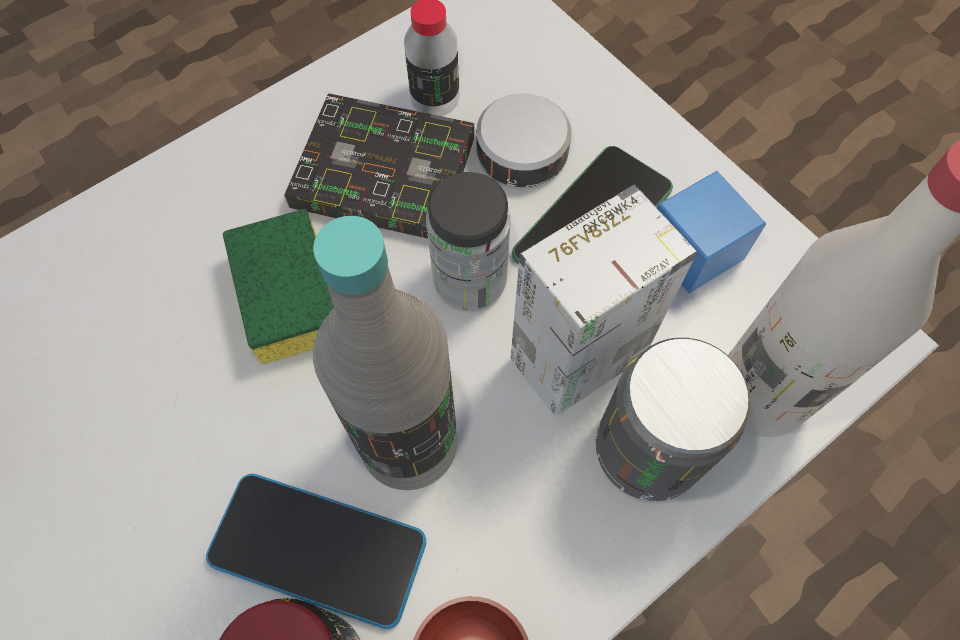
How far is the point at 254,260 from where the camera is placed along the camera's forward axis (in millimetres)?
629

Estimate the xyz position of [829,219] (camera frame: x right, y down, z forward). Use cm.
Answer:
(64.2, -18.5, 142.5)

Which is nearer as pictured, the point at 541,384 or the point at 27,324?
the point at 541,384

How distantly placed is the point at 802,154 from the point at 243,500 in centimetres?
128.9

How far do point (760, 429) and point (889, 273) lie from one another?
0.215 metres

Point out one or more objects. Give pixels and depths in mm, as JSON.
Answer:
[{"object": "sponge", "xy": [278, 284], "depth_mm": 619}, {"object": "bottle", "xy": [383, 361], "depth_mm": 395}]

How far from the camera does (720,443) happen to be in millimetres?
472

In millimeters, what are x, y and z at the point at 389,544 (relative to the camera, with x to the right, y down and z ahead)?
(-66, 163, 564)

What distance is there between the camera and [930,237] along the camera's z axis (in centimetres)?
37.8

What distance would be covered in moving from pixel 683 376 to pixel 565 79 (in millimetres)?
383

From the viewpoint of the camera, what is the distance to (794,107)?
1.535m

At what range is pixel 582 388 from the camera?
0.587 m

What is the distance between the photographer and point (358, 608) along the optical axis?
0.546 m

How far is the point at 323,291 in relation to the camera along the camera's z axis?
2.023 feet

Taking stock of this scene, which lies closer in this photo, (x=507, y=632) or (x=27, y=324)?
(x=507, y=632)

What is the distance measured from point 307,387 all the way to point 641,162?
357 mm

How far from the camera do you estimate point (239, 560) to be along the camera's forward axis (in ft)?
1.835

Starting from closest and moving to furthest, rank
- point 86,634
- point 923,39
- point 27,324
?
1. point 86,634
2. point 27,324
3. point 923,39
